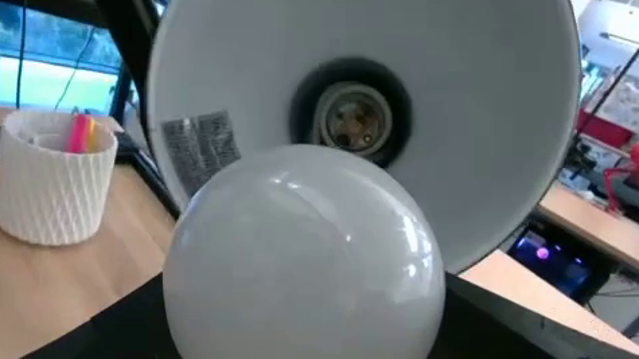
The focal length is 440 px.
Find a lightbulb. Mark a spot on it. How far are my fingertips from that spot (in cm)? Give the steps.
Where the fingertips would meet: pixel (304, 280), depth: about 10.9 cm
Lightbulb: pixel (302, 287), depth: about 7.5 cm
Ahead = object depth - fingertip depth = 7.5 - 10.9 = -3.4 cm
Right of the fingertips: about -0.4 cm
Down from the fingertips: about -0.5 cm
Straight-line distance = sqrt(ahead^2 + right^2 + down^2) = sqrt((-3.4)^2 + (-0.4)^2 + (-0.5)^2) = 3.5 cm
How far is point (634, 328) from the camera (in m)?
2.477
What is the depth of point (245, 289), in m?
0.075
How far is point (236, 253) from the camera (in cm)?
7.6
